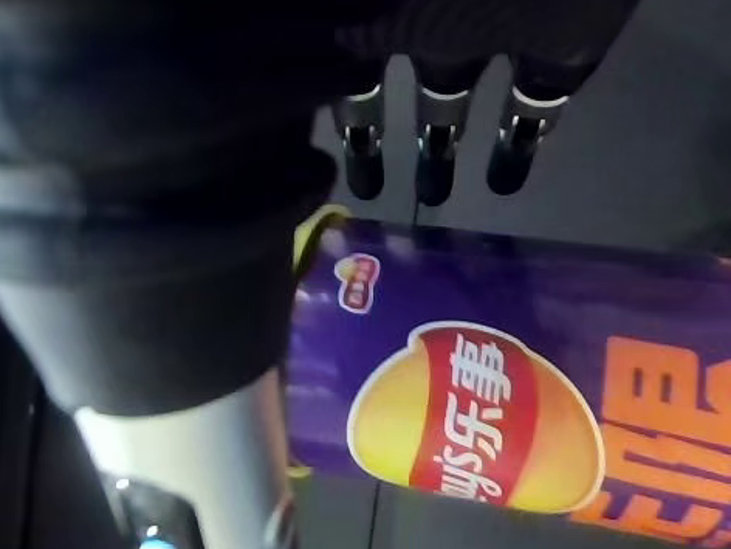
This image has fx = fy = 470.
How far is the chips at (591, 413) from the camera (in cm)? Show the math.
True size ≈ 5.6 cm
Edge pixels: (574, 521), (617, 251)
Size in the image = sqrt((617 - 574)^2 + (521 - 251)^2) = 273 px
Distance from the camera = focal length * true size / size in the image = 470 * 5.6 / 273 = 9.6 cm
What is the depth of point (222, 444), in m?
0.065
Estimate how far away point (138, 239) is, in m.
0.048
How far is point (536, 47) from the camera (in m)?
0.073
